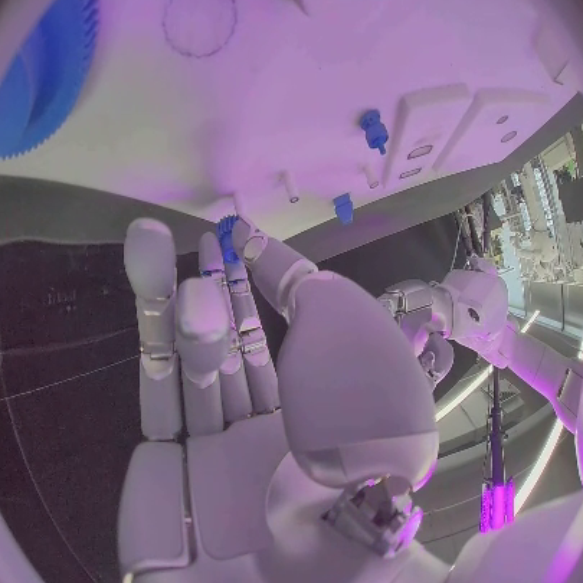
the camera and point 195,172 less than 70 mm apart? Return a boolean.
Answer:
false
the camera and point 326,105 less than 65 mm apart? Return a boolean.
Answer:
false
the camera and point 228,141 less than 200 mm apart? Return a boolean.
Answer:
true
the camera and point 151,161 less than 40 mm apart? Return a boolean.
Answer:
false
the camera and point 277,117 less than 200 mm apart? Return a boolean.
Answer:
true
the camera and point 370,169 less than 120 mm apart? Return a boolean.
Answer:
false
